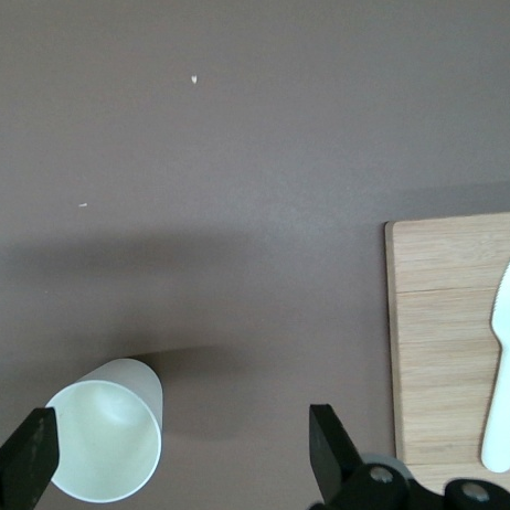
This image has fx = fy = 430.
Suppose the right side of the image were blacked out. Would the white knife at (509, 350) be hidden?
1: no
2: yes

2: yes

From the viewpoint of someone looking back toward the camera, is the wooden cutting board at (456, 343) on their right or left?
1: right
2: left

2: left

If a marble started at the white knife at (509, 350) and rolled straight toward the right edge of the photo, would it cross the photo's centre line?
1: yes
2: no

2: no

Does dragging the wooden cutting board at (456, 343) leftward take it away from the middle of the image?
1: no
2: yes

1: no

